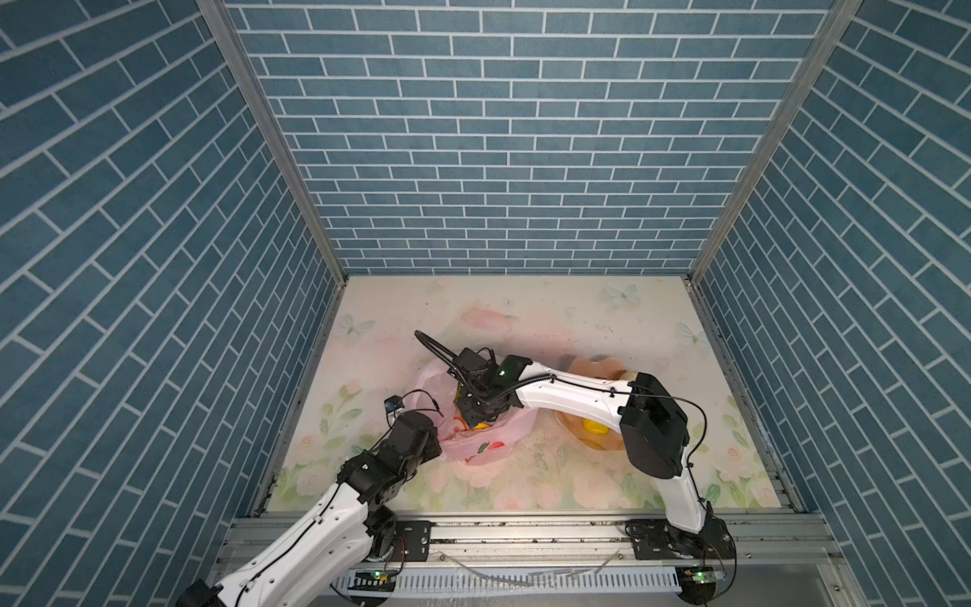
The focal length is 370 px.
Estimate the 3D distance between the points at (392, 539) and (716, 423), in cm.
79.9
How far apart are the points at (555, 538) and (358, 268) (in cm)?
97.8
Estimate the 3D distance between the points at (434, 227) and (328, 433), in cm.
62.5
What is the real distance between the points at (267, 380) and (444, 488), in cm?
49.4
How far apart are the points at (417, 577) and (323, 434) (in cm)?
38.9
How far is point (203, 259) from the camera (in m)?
0.695
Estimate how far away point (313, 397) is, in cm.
96.7
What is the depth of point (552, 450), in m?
0.874
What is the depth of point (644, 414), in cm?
56.5
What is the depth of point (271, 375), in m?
0.902
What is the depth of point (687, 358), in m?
1.049
